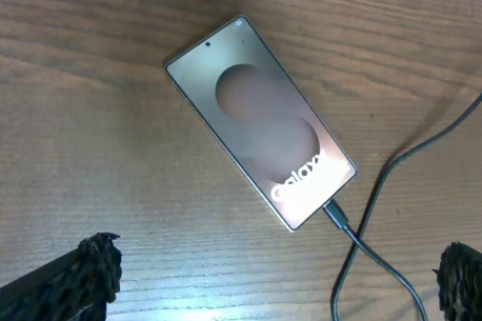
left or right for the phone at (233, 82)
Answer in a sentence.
To center on the phone at (233, 82), the arm must translate left.
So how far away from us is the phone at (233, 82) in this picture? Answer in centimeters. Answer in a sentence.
The phone at (233, 82) has a depth from the camera of 26.5 cm.
